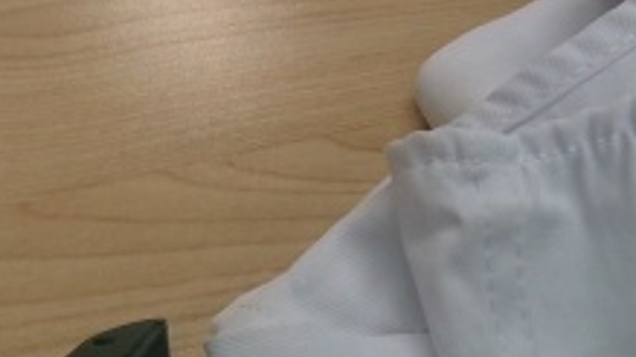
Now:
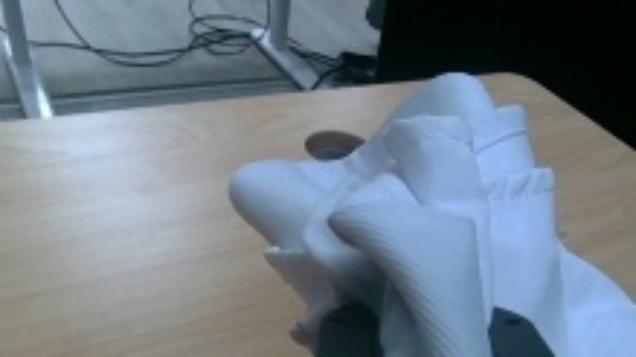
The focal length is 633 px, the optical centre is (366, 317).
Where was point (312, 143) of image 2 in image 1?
out of view
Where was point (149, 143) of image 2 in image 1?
out of view
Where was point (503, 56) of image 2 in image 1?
out of view
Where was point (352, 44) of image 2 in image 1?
out of view
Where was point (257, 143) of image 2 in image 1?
out of view
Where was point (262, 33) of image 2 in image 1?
out of view
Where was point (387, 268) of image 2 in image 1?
moved
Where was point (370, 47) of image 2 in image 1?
out of view
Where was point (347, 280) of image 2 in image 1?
moved
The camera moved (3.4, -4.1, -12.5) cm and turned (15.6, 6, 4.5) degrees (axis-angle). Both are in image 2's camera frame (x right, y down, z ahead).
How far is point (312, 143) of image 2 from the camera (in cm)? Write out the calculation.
Match in image 1: out of view, so can't triangulate
Depth by eye ≈ 44.2 cm
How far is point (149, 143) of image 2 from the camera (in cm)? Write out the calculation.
Match in image 1: out of view, so can't triangulate
Depth by eye ≈ 40.6 cm
